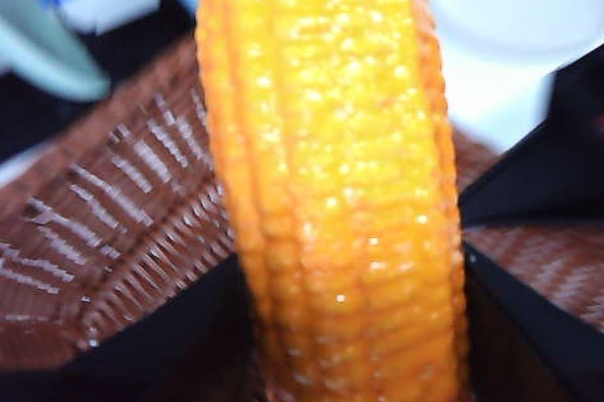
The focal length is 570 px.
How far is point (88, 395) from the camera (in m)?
0.08
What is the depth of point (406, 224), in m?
0.10
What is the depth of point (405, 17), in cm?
9.9
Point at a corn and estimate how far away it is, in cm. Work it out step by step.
Location: (336, 169)
Opposite edges: (225, 192), (454, 160)
Apparent size = sqrt((454 - 225)^2 + (192 - 160)^2) = 231 px
Actual size: about 4.2 cm
Depth = focal length * actual size / apparent size = 570 * 4.2 / 231 = 10.4 cm
